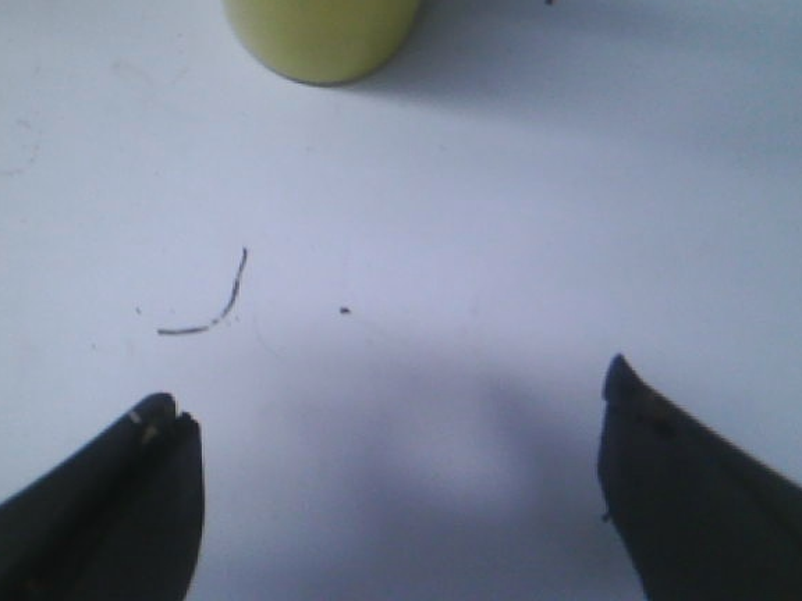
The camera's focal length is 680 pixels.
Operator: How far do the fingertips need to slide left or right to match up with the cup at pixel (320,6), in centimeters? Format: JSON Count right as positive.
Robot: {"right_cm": -1.9}
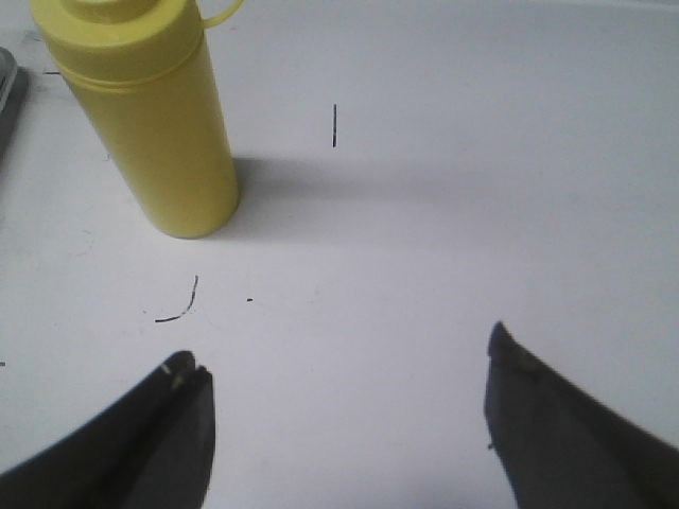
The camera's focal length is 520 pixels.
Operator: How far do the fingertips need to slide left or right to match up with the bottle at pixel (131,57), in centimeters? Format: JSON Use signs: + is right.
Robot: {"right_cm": -8.4}
